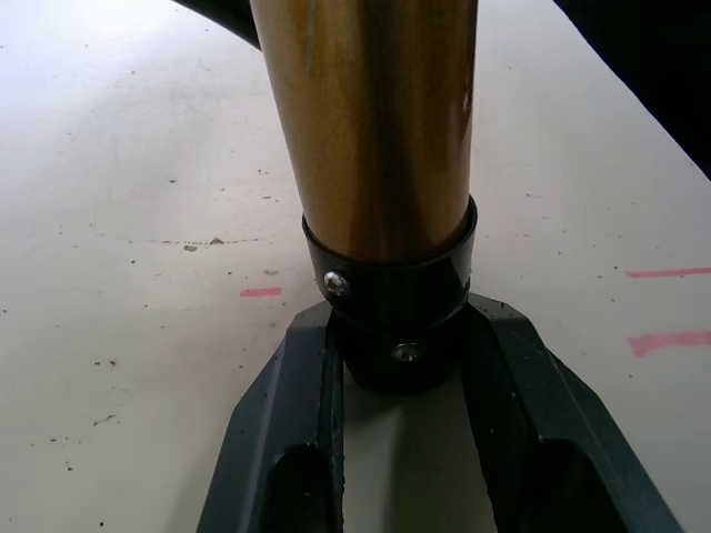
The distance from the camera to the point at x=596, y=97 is 172 mm.
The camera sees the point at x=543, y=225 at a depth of 124 mm.
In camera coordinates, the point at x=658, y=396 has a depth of 89 mm.
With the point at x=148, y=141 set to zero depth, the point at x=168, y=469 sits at -81 mm.
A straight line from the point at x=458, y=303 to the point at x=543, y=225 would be 61 mm long.
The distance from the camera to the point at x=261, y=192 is 141 mm.
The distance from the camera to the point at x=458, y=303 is 78 mm.
